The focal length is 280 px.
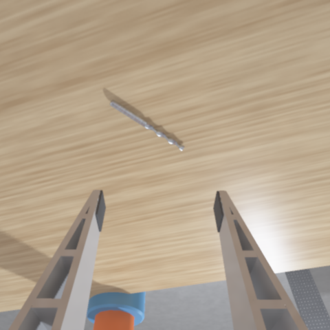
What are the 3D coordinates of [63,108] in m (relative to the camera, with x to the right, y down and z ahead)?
(-0.077, -0.043, 0.209)

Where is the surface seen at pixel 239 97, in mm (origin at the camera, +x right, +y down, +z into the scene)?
(55, -50, 205)

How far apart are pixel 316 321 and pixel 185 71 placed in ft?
4.503

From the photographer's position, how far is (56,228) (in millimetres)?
307

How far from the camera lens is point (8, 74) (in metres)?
0.191

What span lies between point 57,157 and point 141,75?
107mm

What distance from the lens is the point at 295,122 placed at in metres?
0.220

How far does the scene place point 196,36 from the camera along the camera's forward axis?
177 millimetres

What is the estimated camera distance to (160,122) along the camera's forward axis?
0.218 m

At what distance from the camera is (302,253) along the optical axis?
1.132 feet

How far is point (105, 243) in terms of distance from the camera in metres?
0.328

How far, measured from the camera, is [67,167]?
0.816ft

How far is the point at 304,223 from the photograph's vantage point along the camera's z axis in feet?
1.004

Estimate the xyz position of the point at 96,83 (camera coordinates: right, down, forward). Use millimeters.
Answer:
(-49, -58, 196)
